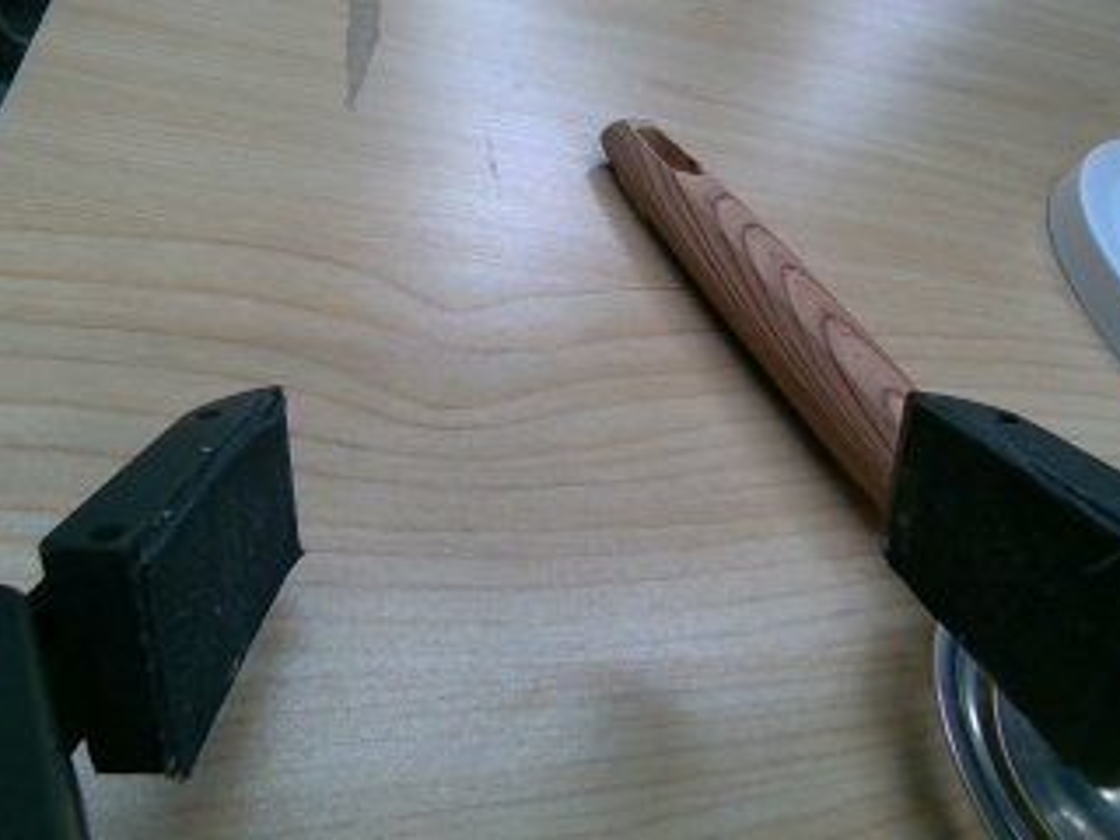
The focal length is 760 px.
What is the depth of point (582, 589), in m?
0.12
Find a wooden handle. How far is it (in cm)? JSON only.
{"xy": [831, 369], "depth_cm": 14.7}
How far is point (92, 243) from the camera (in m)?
0.14
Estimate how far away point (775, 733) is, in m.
0.12
